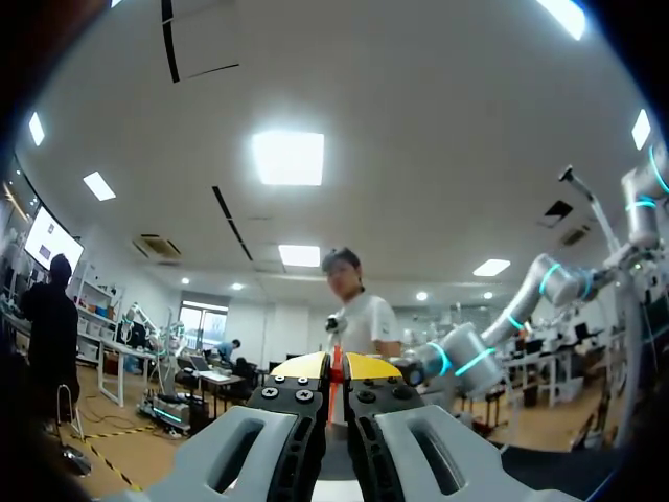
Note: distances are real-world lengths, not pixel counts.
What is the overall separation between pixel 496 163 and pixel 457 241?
4.805 ft

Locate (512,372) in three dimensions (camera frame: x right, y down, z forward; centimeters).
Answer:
(360.4, 238.5, 308.5)

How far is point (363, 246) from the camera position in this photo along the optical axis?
3.100m

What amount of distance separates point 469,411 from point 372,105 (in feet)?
13.028

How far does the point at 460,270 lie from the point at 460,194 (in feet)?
7.338

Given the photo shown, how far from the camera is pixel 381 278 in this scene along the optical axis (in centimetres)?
410.0

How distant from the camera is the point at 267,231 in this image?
277.6cm

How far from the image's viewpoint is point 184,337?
251.0 centimetres

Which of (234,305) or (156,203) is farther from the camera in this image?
(234,305)

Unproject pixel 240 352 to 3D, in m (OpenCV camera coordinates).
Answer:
(-2.328, 2.233, 4.528)

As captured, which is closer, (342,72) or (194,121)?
(342,72)

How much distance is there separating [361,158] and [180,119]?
1.652 metres

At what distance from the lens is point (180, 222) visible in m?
2.480

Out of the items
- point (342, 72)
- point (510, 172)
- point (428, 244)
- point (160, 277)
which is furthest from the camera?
point (160, 277)

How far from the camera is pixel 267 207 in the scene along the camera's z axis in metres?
2.363

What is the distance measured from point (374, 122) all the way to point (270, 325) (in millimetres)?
4687

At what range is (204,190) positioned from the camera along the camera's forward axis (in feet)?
6.667

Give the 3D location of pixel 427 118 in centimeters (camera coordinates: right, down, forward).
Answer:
(67.8, -108.5, 137.5)

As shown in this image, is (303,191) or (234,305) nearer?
(303,191)

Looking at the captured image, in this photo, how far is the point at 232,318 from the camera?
15.892ft

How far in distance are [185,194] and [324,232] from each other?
5.938 feet

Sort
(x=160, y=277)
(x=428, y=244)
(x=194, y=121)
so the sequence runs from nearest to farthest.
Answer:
(x=194, y=121)
(x=428, y=244)
(x=160, y=277)

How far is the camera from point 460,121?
4.388ft
